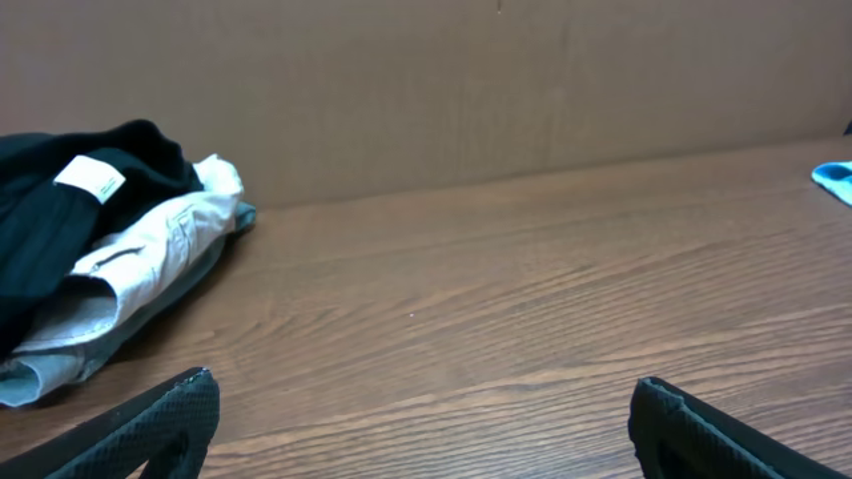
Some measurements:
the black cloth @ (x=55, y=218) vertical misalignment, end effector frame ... 3.7 centimeters down
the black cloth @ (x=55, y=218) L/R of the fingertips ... left
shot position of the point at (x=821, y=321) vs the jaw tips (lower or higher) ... higher
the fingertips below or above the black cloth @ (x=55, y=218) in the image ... below
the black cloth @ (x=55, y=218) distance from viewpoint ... 27.7 centimeters
